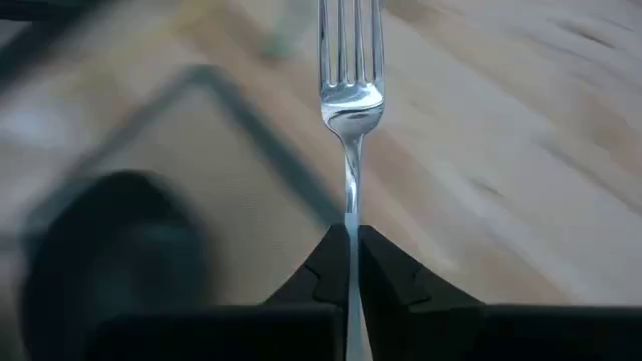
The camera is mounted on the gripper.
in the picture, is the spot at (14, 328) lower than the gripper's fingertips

Yes.

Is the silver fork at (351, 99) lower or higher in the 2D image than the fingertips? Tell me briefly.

The silver fork at (351, 99) is higher in the 2D image.

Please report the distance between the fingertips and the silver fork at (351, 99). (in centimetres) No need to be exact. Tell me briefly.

About 5 centimetres.

